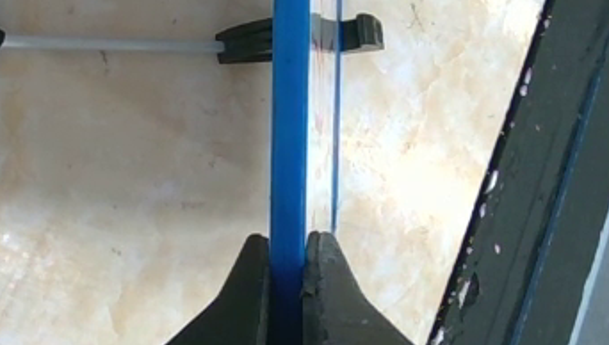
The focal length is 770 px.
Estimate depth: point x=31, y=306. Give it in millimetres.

279 millimetres.

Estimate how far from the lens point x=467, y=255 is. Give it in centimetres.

43.3 centimetres.

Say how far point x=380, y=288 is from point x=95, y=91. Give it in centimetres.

18.1 centimetres.

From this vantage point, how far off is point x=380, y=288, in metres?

0.392 metres.

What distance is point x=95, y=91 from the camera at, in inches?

11.3 inches.

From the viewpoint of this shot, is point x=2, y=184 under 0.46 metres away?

Yes.

